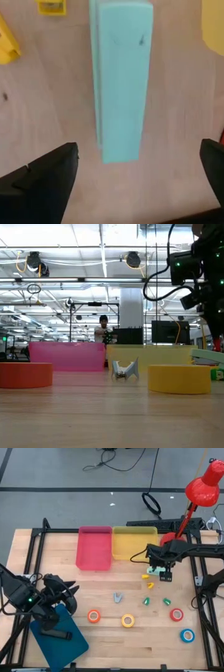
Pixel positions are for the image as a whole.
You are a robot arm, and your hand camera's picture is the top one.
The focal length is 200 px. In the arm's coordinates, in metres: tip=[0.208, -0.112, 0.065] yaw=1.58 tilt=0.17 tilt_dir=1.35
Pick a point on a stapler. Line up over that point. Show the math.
Stapler: at (120, 74)
Going straight down, the gripper lands at: (127, 124)
Error right in the picture ≈ -0.007 m
Error up in the picture ≈ 0.036 m
Picture right, in the arm's axes = (cos(yaw), sin(yaw)) = (cos(1.58), sin(1.58)) = (-0.009, 1.000)
Picture up, in the arm's axes = (-sin(yaw), cos(yaw)) = (-1.000, -0.009)
Move = error right · picture right + error up · picture up = -0.007 · (-0.009, 1.000) + 0.036 · (-1.000, -0.009) = (-0.036, -0.007) m
Goal = tip + move = (0.208, -0.112) + (-0.036, -0.007) = (0.172, -0.119) m
Length of the move = √((-0.036)² + (-0.007)²) = 0.037 m
Lined up to begin with (within 0.02 m)? 0.037 ≥ 0.02, so no
